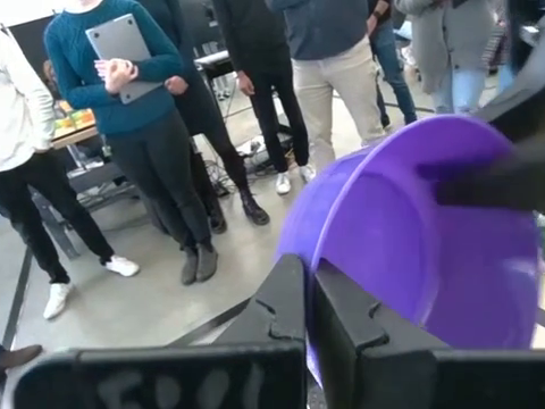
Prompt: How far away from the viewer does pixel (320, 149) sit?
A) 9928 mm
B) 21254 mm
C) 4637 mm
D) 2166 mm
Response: D

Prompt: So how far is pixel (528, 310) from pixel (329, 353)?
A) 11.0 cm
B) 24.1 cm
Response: A

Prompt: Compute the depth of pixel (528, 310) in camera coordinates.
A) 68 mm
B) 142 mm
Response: B

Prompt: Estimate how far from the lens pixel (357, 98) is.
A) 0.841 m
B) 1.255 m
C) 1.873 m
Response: C

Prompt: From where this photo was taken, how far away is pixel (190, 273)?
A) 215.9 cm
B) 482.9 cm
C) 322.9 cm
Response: A

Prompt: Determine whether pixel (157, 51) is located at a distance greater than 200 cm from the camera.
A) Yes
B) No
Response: B

